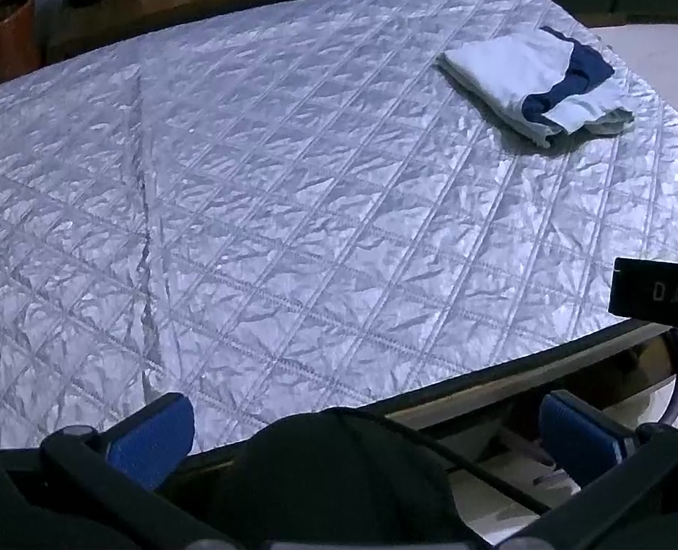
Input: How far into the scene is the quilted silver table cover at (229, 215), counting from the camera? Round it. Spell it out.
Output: forty-six centimetres
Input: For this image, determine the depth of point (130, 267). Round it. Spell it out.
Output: forty-three centimetres
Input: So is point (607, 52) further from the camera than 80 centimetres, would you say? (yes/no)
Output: no
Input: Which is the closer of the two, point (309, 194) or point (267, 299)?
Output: point (267, 299)
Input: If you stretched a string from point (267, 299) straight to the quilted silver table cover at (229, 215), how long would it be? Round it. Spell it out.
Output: ten centimetres
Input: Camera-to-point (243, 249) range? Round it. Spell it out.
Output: forty-four centimetres
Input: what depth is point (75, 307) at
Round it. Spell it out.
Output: forty-one centimetres
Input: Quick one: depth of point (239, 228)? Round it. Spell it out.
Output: forty-five centimetres
